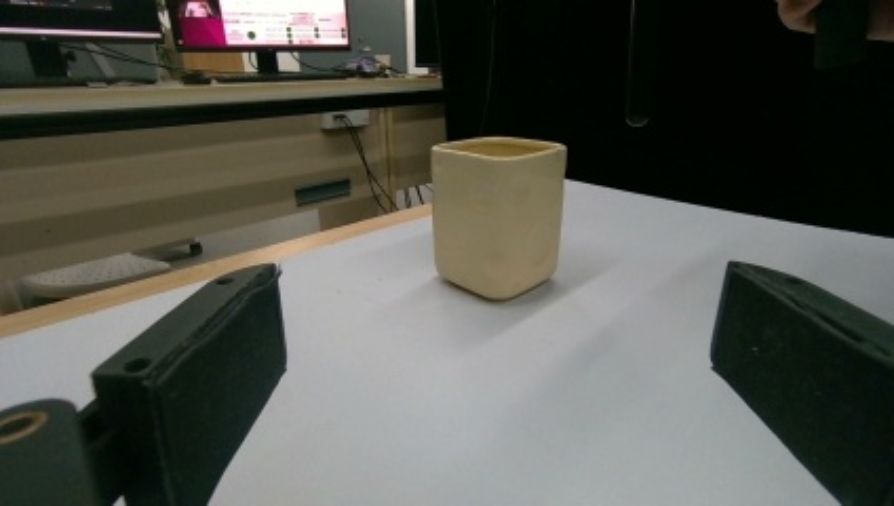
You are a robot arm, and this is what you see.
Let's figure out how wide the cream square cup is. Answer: ~3.8 inches
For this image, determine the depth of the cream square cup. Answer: ~11.9 inches
